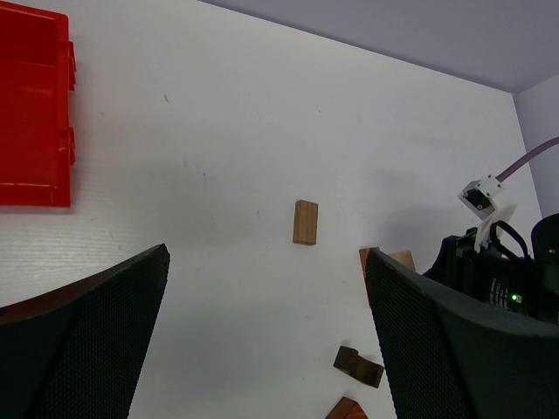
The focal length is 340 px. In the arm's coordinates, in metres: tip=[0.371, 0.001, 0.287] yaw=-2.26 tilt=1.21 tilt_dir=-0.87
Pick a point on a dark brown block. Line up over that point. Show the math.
Dark brown block: pixel (357, 367)
Where the gripper would land: (166, 287)
Error right in the image: about 0.263 m
Error up in the image: about -0.097 m
Image right, in the arm's axes = (cos(yaw), sin(yaw)) = (cos(-2.26), sin(-2.26)) = (-0.636, -0.772)
Image up, in the arm's axes = (-sin(yaw), cos(yaw)) = (0.772, -0.636)
Move = error right * image right + error up * image up = 0.263 * (-0.636, -0.772) + (-0.097) * (0.772, -0.636) = (-0.242, -0.141) m
Goal = tip + move = (0.371, 0.001) + (-0.242, -0.141) = (0.129, -0.140) m
Length of the move = sqrt((-0.242)^2 + (-0.141)^2) = 0.280 m
Lined up before moving (within 0.02 m)? 0.280 >= 0.02, so no
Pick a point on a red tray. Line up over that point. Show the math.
Red tray: pixel (31, 113)
Where the gripper would land: (166, 287)
Error right in the image: about -0.162 m
Error up in the image: about 0.176 m
Image right, in the arm's axes = (cos(yaw), sin(yaw)) = (cos(-2.26), sin(-2.26)) = (-0.636, -0.772)
Image up, in the arm's axes = (-sin(yaw), cos(yaw)) = (0.772, -0.636)
Move = error right * image right + error up * image up = -0.162 * (-0.636, -0.772) + 0.176 * (0.772, -0.636) = (0.239, 0.013) m
Goal = tip + move = (0.371, 0.001) + (0.239, 0.013) = (0.610, 0.014) m
Length of the move = sqrt(0.239^2 + 0.013^2) = 0.239 m
Lined up before moving (within 0.02 m)? 0.239 >= 0.02, so no
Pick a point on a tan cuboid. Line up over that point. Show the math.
Tan cuboid: pixel (305, 223)
Where the gripper would land: (166, 287)
Error right in the image: about 0.175 m
Error up in the image: about 0.095 m
Image right, in the arm's axes = (cos(yaw), sin(yaw)) = (cos(-2.26), sin(-2.26)) = (-0.636, -0.772)
Image up, in the arm's axes = (-sin(yaw), cos(yaw)) = (0.772, -0.636)
Move = error right * image right + error up * image up = 0.175 * (-0.636, -0.772) + 0.095 * (0.772, -0.636) = (-0.038, -0.196) m
Goal = tip + move = (0.371, 0.001) + (-0.038, -0.196) = (0.333, -0.195) m
Length of the move = sqrt((-0.038)^2 + (-0.196)^2) = 0.200 m
Lined up before moving (within 0.02 m)? 0.200 >= 0.02, so no
